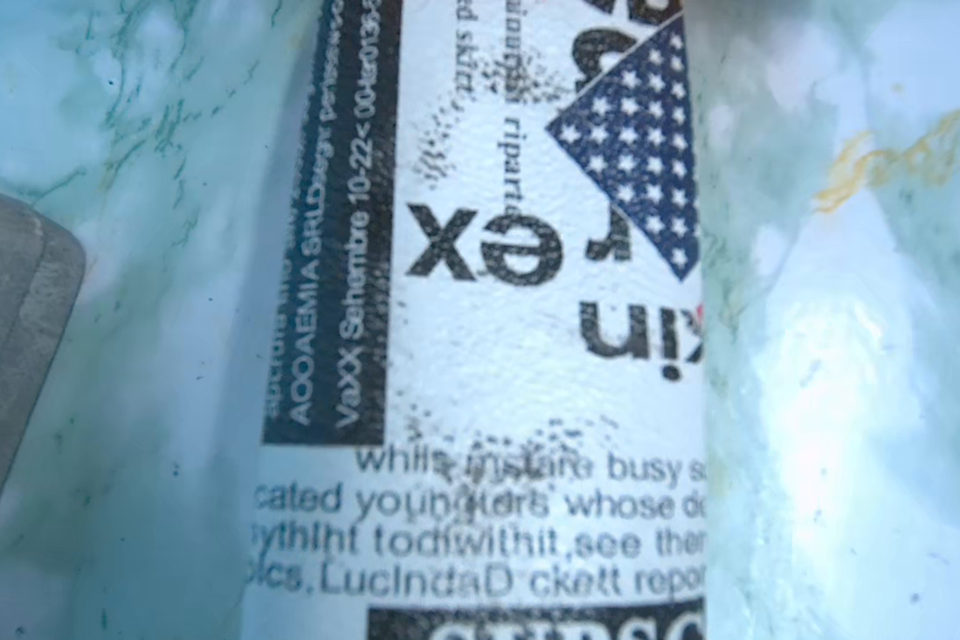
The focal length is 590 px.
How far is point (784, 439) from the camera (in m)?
0.122
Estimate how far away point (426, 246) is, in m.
0.073
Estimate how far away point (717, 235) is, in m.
0.131
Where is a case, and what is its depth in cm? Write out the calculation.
Position in the image: (506, 280)
Edges: (266, 366), (702, 371)
Span in pixels = √((702 - 266)² + (371 - 366)²) = 436 px
Real span ≈ 5.6 cm
Distance = focal length · real span / span in pixels = 590 · 5.6 / 436 = 7.6 cm
